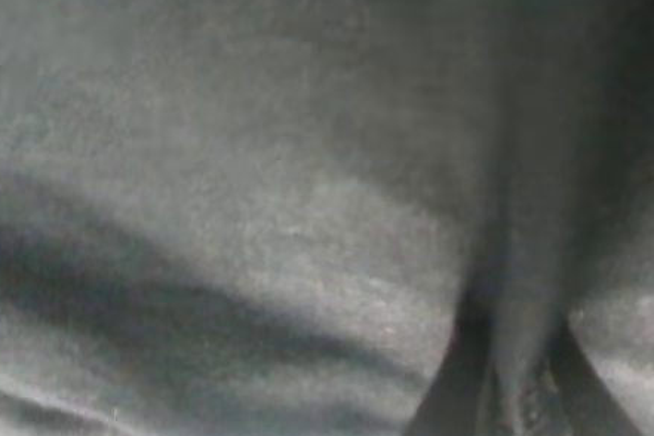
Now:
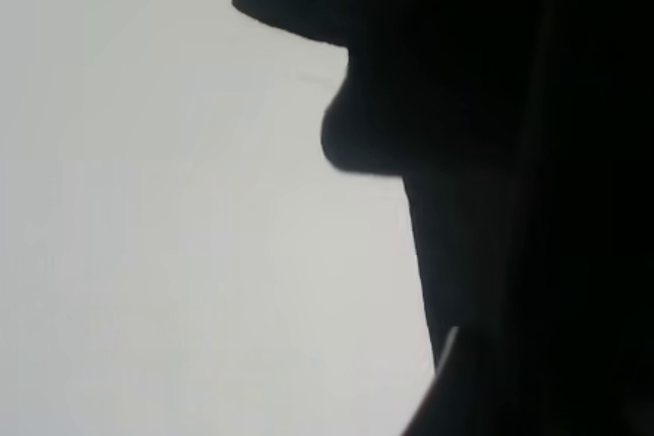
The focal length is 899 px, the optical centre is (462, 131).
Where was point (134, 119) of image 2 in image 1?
out of view
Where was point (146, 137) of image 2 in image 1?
out of view
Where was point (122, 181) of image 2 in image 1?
out of view
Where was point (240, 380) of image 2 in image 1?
out of view
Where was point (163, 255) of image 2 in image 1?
out of view
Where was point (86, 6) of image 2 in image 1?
out of view
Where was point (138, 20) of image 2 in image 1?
out of view
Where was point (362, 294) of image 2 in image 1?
out of view
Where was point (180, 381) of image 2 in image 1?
out of view
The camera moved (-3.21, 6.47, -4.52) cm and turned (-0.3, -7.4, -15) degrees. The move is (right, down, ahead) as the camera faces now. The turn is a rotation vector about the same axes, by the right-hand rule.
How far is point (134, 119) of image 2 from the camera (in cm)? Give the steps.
In image 1: out of view, so can't triangulate
Estimated depth: about 21.6 cm
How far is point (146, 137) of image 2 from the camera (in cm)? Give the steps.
In image 1: out of view, so can't triangulate
Estimated depth: about 21.8 cm
